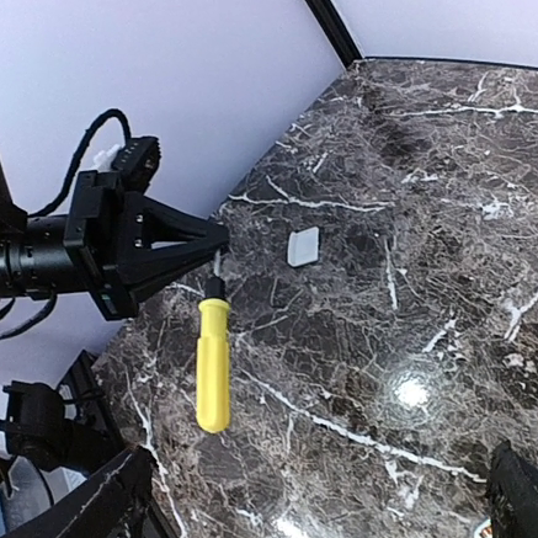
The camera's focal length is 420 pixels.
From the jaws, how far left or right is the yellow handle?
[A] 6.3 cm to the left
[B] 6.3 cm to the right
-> A
